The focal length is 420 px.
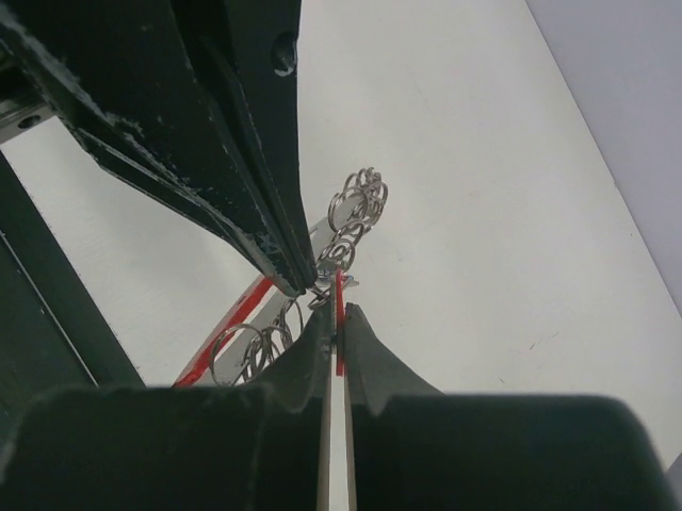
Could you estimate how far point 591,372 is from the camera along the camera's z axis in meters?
0.599

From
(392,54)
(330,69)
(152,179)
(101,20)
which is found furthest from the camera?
(392,54)

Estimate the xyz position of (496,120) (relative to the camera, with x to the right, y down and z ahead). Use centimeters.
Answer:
(21.6, -19.7, 58.0)

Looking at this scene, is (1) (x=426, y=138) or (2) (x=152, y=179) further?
(1) (x=426, y=138)

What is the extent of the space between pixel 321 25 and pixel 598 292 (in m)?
0.542

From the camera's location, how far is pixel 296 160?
0.111 metres

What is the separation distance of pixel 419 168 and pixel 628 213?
15.36 inches

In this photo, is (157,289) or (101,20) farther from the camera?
(157,289)

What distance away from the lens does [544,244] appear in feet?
1.933

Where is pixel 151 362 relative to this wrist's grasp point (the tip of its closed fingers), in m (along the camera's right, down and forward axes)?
(-0.179, 0.079, 0.242)

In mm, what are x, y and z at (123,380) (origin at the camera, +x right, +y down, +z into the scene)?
(-203, 111, 381)

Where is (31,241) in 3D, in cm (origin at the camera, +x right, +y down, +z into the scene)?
(-27.7, -1.8, 36.7)

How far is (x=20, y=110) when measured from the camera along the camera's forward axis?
0.356ft

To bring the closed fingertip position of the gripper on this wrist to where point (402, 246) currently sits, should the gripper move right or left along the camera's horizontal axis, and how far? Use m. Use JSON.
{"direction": "right", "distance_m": 0.074}

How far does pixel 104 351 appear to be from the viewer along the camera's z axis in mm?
378

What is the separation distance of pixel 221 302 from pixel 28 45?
37.0 centimetres

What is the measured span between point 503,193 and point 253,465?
597 millimetres

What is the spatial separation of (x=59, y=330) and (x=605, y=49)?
743 mm

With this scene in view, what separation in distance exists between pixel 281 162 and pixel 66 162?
1.226 feet

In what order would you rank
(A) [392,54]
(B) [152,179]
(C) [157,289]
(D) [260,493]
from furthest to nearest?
(A) [392,54] → (C) [157,289] → (B) [152,179] → (D) [260,493]

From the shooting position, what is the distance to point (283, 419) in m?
0.042

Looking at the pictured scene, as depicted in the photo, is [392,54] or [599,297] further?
[599,297]

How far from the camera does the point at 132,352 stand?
1.268 feet

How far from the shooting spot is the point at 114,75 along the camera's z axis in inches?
2.72

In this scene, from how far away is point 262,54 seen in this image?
3.27 inches

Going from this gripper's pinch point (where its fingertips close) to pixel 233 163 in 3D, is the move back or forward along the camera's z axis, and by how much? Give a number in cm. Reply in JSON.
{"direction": "back", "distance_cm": 5.5}

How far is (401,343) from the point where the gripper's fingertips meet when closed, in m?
0.356
